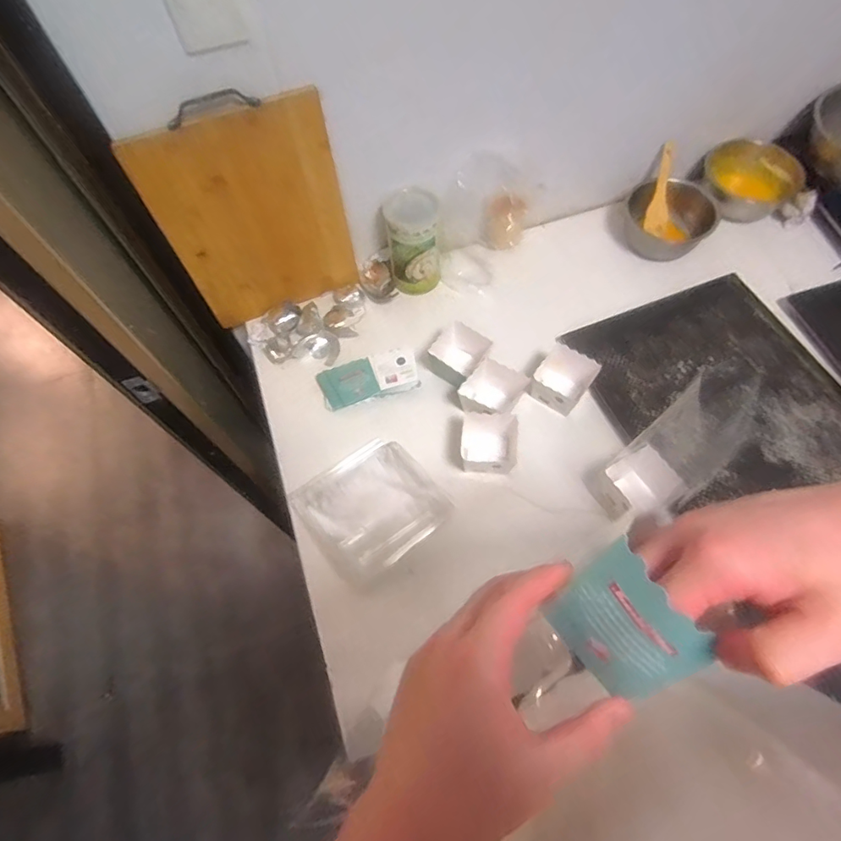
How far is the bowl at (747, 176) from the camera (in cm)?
117.1
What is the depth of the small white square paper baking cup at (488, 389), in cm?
94.5
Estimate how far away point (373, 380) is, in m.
0.986
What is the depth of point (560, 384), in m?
0.929
